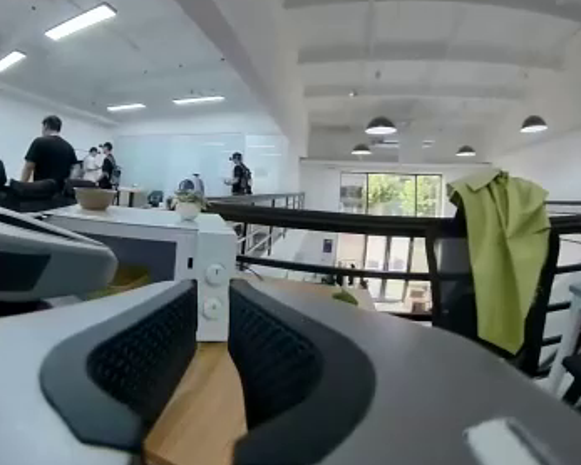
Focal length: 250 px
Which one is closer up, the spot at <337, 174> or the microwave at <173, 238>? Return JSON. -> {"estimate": "microwave at <173, 238>"}
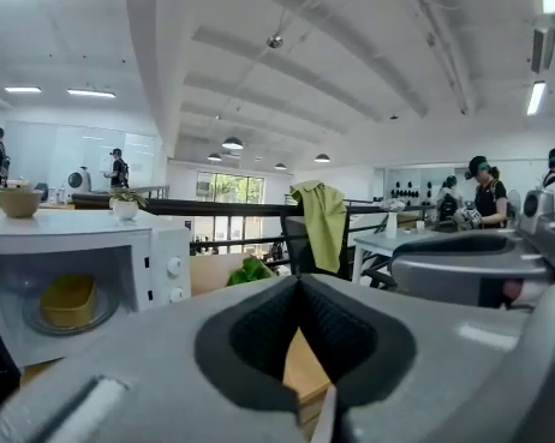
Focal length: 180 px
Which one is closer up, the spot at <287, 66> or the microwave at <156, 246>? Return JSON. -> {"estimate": "microwave at <156, 246>"}
